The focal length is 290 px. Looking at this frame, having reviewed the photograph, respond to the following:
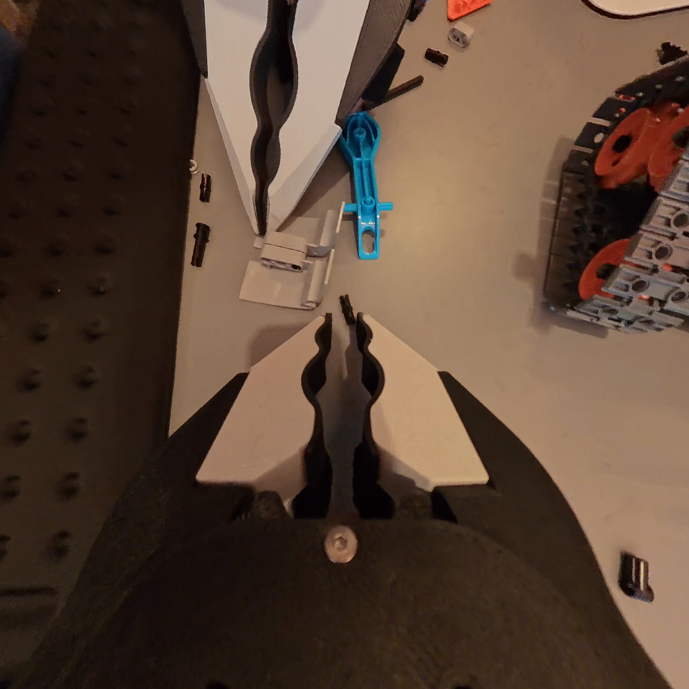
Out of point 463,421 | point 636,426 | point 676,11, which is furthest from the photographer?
point 676,11

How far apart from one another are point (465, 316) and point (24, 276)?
22.0 cm

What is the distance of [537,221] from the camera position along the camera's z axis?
173mm

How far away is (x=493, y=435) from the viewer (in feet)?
0.241

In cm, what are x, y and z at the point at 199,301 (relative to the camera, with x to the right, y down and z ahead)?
(-7.9, -2.4, 15.8)

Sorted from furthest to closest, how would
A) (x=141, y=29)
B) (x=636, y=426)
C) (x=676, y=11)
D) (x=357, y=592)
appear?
(x=676, y=11) > (x=141, y=29) > (x=636, y=426) > (x=357, y=592)

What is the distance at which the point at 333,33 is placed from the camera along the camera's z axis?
4.31 inches

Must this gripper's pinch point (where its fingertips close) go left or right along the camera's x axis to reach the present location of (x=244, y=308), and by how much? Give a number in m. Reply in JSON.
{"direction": "left", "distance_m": 0.055}

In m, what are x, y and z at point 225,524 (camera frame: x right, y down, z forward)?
(-0.023, 0.034, 0.055)

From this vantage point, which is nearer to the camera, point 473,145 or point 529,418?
point 529,418

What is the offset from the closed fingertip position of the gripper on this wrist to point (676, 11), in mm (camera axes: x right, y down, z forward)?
(248, -234, 64)

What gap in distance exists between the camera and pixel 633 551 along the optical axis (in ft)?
0.433

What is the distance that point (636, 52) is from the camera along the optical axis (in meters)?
0.206

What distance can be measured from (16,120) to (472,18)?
0.302 metres

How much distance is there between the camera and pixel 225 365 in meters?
0.150

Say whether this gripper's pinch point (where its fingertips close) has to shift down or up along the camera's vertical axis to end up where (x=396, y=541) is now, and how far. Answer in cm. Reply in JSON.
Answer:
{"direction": "down", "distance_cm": 4.9}

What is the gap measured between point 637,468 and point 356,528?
0.168 metres

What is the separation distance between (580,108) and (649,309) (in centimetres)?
16.3

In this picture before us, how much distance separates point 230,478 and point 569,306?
0.580 feet

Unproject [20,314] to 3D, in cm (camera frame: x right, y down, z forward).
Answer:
(-15.0, -1.4, 13.3)

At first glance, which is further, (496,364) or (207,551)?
(496,364)

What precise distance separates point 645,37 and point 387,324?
0.292m

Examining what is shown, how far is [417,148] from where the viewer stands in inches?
7.26

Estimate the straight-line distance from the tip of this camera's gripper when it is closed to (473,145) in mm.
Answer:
143

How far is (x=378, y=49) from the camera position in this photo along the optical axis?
0.111 meters

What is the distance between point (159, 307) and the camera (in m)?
0.145

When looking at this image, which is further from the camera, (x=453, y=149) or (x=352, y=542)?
(x=453, y=149)
